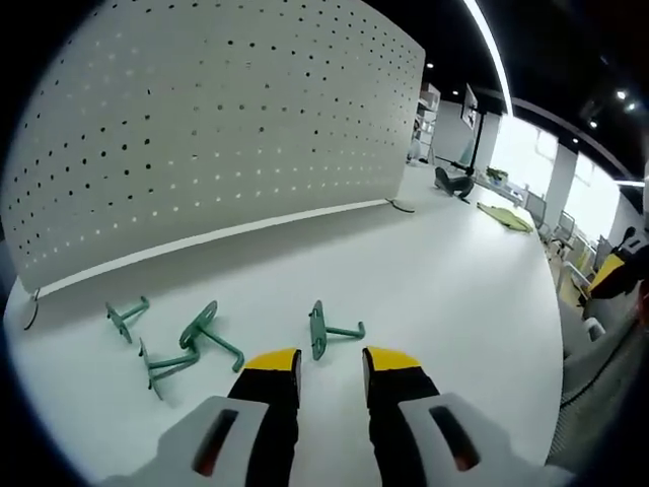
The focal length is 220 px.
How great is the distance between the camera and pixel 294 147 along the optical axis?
9.66 inches

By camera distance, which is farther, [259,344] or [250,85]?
[250,85]

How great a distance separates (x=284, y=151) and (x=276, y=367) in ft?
0.77

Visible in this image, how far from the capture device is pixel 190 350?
115mm

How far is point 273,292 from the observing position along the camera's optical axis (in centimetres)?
18.0

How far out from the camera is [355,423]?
94 mm

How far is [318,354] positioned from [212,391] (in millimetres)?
74

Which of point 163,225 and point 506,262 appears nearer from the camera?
point 163,225

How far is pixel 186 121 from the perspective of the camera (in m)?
0.15

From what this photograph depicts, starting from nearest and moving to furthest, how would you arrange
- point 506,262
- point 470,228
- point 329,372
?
1. point 329,372
2. point 506,262
3. point 470,228

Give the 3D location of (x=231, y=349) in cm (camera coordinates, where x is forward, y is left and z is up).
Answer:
(12.0, 6.5, -6.7)

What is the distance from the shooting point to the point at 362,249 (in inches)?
10.43

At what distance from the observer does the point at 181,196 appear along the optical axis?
0.602 feet

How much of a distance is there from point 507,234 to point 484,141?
532.1cm

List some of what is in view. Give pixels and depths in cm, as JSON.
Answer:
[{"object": "white table", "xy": [446, 294], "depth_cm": 20.8}, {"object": "perforated mounting plate", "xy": [213, 132], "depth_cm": 17.2}]

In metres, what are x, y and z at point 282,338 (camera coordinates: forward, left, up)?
(0.143, 0.034, -0.065)

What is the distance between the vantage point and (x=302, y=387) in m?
0.11

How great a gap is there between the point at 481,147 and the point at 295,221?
5.71 m
